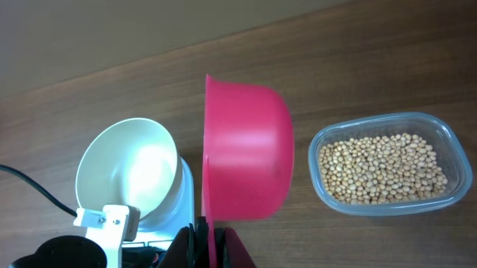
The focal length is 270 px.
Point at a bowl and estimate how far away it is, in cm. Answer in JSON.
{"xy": [413, 122], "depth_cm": 33.6}
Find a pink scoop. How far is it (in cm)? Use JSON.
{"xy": [248, 137], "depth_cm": 11.6}
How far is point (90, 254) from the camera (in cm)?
23.7
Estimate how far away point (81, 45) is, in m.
0.591
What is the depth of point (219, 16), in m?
0.539
